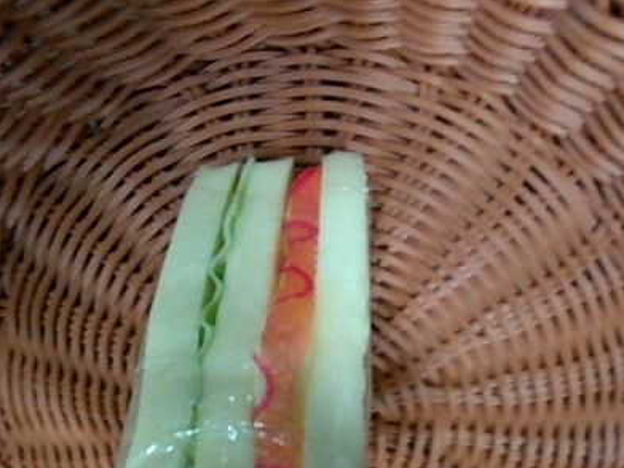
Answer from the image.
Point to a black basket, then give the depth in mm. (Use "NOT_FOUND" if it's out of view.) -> NOT_FOUND
How far into the scene is the basket seen at x=586, y=178, counting from the camera? (Use "NOT_FOUND" if it's out of view.) -> 175 millimeters
Are the camera and the wedge seen at x=248, y=403 more than 60 millimeters apart? (Use "NOT_FOUND" if it's out of view.) -> Yes
